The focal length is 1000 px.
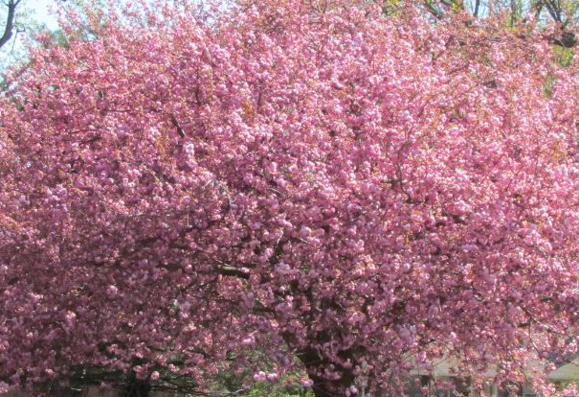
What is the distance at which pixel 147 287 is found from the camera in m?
16.0

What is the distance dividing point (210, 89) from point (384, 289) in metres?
4.28

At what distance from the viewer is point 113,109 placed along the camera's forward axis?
695 inches

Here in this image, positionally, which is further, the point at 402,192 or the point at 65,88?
the point at 65,88

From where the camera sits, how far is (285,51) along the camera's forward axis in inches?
682

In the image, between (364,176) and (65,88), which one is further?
(65,88)

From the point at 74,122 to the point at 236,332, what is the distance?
5094mm

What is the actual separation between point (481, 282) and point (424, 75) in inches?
156

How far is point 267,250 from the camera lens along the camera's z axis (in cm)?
1441

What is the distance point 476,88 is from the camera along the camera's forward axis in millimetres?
17423

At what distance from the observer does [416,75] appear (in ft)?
55.5

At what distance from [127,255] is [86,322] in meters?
1.61

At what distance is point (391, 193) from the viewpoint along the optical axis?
15.2 metres

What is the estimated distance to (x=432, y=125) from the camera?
1599cm

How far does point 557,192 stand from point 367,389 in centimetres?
495

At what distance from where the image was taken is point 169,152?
1607 cm

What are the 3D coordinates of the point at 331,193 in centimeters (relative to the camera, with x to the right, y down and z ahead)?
(61, -8, 1457)

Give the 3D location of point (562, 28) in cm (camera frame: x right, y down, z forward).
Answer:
(715, -445, 2639)

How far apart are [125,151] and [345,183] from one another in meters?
3.63

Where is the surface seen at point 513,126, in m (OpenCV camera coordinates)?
(3.75, -1.21, 16.77)
